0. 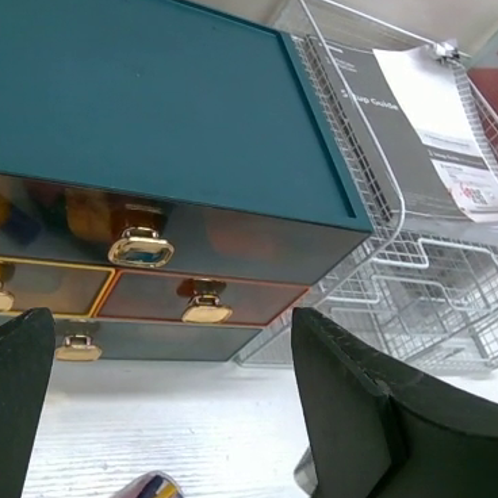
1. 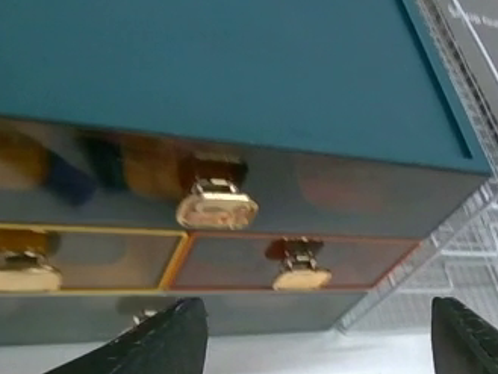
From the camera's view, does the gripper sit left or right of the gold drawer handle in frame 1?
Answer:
Right
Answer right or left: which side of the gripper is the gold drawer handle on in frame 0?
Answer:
Left
